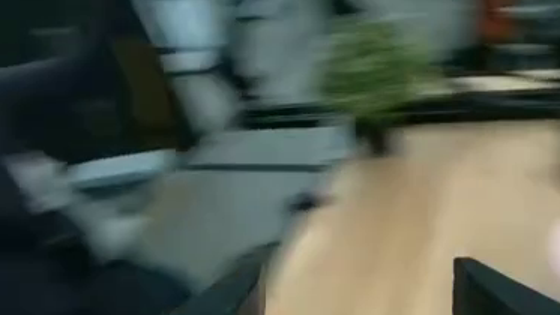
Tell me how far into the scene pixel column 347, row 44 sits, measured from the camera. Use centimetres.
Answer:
66.9cm
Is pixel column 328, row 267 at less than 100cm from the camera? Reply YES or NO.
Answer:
YES
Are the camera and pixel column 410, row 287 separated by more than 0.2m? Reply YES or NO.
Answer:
YES
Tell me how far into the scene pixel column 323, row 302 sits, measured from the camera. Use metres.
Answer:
0.568m
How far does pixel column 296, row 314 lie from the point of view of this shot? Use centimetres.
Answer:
56.6cm
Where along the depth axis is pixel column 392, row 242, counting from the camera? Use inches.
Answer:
24.2in
